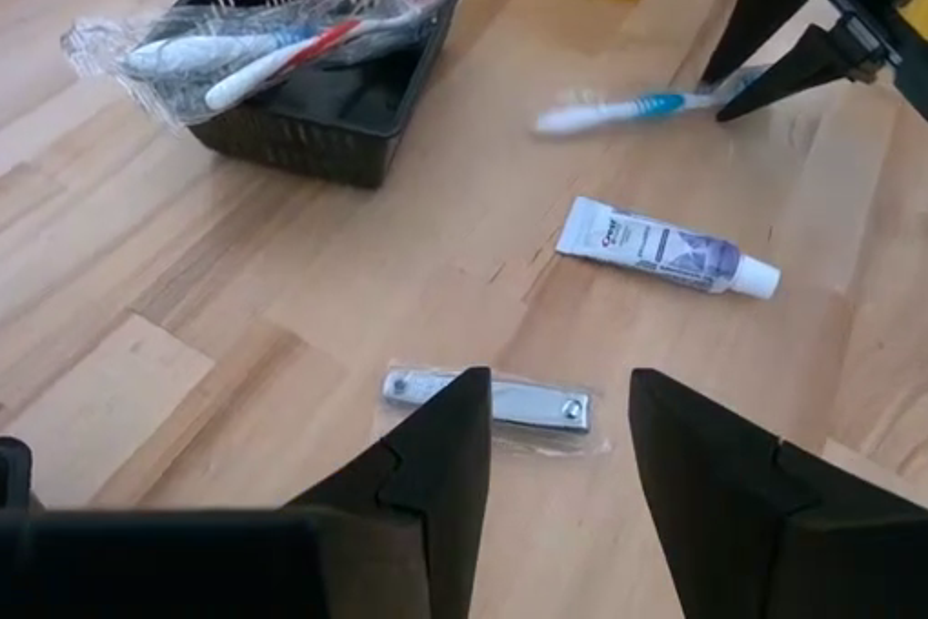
Q1. Would pulling the small white toothpaste tube @ column 668, row 252 to the left bring it closer to the centre of the photo?
A1. yes

Q2. Shifting the gripper to the camera's left: is that moving closer to the small white toothpaste tube @ column 668, row 252?
A2. no

Q3. Trimming the image upward from its lower edge, which of the flat silvery packet @ column 532, row 406 or the blurred blue-white stick @ column 641, row 104 is the first to be trimmed off?
A3. the flat silvery packet

